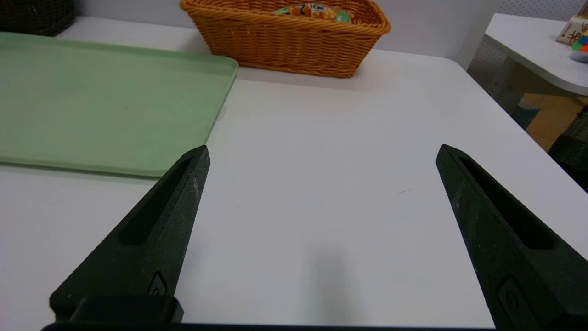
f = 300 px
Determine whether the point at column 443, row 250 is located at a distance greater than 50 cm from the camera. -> No.
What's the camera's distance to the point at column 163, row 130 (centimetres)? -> 31.6 cm.
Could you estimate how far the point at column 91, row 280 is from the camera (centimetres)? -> 6.2 cm.
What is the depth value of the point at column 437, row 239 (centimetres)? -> 24.3 cm.
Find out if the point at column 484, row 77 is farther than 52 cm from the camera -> Yes.
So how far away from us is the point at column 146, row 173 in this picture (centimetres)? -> 26.1 cm.
